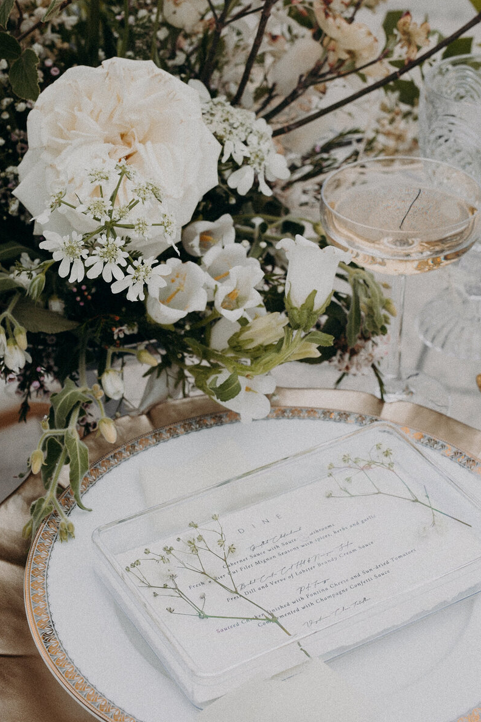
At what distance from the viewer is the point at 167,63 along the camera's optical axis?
748 millimetres

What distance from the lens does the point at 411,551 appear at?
51 cm

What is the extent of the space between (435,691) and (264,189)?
1.16ft

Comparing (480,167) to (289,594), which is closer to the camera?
(289,594)

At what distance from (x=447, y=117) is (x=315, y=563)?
452mm

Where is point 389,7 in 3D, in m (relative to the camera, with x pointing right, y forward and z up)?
(0.39, 2.52, 0.92)

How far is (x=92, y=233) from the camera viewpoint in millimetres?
555

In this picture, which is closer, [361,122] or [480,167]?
[480,167]

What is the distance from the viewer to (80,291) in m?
0.65

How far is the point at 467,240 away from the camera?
66 cm

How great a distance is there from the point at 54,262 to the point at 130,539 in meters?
0.17

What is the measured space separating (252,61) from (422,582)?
0.39 meters

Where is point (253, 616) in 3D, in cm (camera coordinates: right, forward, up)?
(1, 48, -12)

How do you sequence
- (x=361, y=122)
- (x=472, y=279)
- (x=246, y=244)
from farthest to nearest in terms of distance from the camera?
(x=361, y=122)
(x=472, y=279)
(x=246, y=244)

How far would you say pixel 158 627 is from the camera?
1.55 feet

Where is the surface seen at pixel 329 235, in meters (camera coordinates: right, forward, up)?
(0.06, 0.67, 0.09)

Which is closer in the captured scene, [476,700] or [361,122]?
[476,700]

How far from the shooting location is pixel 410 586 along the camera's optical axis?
492mm

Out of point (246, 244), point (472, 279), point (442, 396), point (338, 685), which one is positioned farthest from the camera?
point (472, 279)

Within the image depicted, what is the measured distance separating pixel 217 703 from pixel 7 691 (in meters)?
0.11

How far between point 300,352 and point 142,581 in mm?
172

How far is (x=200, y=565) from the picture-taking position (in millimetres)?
510

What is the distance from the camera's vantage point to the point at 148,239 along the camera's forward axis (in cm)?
56
